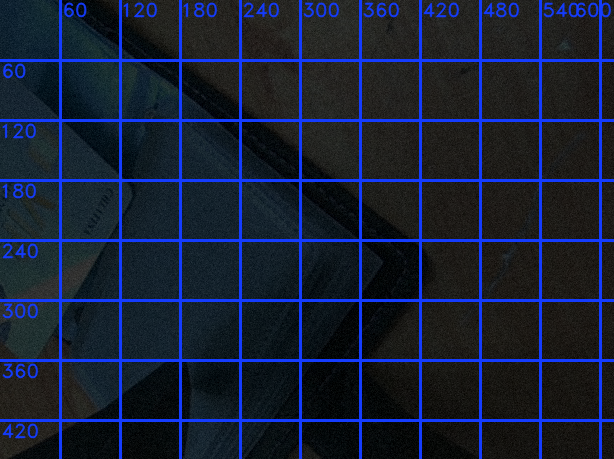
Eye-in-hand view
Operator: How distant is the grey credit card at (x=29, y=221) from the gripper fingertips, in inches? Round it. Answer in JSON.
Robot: {"result_in": 3}
